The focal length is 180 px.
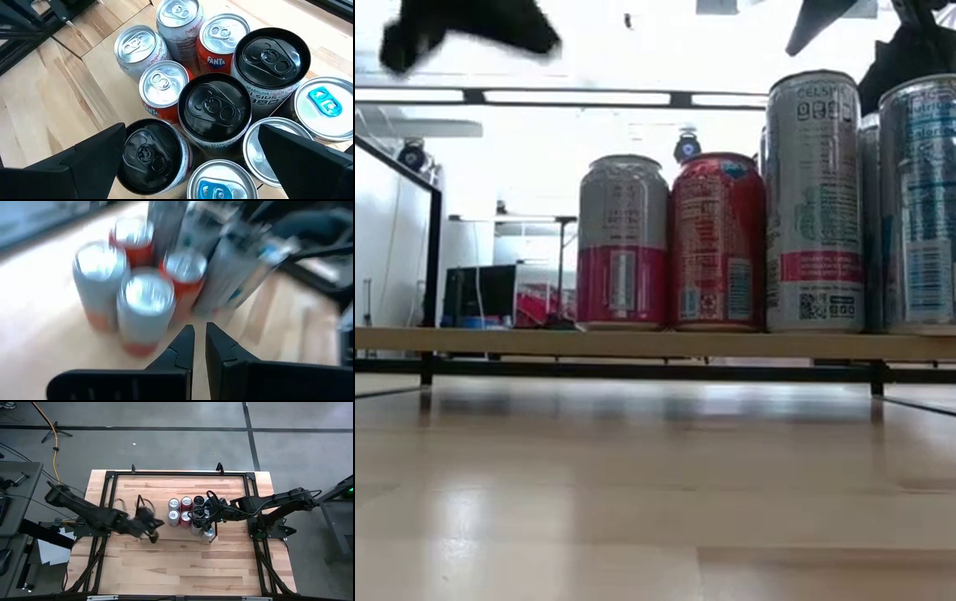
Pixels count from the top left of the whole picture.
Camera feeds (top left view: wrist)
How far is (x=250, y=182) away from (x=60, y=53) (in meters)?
0.540

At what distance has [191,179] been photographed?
141mm

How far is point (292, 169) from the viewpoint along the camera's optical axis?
8.0 centimetres

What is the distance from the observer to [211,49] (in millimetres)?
191

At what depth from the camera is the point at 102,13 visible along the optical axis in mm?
495

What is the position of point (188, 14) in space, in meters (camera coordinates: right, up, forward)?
(0.010, 0.102, 0.216)

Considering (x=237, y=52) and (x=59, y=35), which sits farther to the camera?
(x=59, y=35)

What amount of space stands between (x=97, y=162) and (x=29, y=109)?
1.615 feet

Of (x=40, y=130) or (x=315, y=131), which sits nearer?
(x=315, y=131)

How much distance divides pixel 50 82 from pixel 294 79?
20.63 inches

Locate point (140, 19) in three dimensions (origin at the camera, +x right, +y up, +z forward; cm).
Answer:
(-8.7, 17.6, 39.5)

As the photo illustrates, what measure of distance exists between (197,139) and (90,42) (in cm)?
45.2

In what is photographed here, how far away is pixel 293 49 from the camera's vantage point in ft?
0.448

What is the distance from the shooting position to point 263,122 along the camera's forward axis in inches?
5.68

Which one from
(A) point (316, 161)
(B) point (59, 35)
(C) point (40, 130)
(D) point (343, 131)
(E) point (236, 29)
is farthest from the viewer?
(B) point (59, 35)

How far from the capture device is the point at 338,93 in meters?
0.141

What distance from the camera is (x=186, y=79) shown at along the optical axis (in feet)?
0.606
